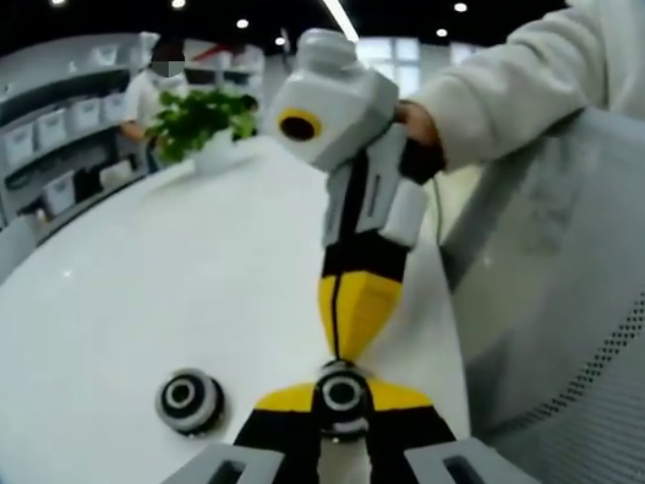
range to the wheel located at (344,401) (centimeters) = 11
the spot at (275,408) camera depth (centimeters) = 8
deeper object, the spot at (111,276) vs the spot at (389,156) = spot at (111,276)
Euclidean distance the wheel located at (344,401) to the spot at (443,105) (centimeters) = 21
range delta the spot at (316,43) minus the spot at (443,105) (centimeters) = -5
